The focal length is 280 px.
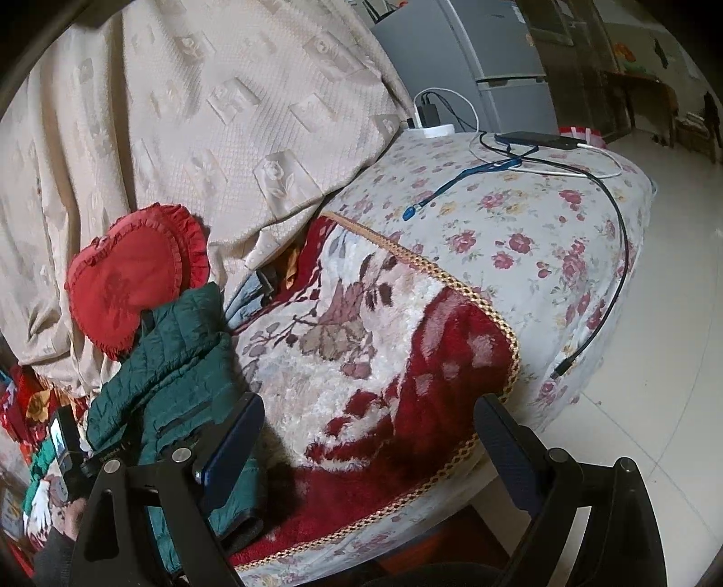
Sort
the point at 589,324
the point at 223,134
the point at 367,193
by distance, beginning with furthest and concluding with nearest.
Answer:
the point at 223,134, the point at 367,193, the point at 589,324

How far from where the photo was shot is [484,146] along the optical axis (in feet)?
1.268

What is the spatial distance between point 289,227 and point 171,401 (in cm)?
41.1

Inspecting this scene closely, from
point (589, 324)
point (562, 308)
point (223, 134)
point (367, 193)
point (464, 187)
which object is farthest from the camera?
point (223, 134)

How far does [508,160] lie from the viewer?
29.6 cm

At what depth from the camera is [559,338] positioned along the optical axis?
201 millimetres

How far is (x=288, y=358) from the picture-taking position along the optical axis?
350 millimetres

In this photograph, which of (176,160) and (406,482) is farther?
(176,160)

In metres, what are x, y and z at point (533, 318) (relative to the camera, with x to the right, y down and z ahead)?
(0.137, -0.001, 0.195)

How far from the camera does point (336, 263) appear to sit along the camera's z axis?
1.335ft

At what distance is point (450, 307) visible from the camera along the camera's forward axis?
217 millimetres

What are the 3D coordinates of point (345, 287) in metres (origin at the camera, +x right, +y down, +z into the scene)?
(-0.024, -0.041, 0.371)

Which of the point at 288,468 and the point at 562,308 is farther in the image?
the point at 288,468

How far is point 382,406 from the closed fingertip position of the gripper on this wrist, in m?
0.129

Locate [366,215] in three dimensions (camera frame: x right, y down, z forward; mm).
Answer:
(4, -161, 412)

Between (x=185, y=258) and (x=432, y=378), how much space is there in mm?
594

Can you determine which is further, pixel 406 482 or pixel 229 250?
pixel 229 250

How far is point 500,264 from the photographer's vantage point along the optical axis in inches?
8.48

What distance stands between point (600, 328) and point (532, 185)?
16.5 cm

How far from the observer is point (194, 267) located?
1.819 feet

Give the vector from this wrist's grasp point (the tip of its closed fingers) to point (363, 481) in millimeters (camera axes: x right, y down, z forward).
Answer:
(-1, 103, 81)

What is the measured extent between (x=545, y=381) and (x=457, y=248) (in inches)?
6.13

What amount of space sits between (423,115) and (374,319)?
0.640 m

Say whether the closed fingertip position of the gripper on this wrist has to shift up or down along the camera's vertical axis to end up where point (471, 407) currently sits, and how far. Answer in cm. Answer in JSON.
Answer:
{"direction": "down", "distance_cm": 3.2}

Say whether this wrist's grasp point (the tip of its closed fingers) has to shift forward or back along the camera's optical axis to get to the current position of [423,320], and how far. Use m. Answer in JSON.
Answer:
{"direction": "forward", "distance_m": 0.099}

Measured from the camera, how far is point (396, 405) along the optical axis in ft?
0.740

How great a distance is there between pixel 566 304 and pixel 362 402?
0.209 m
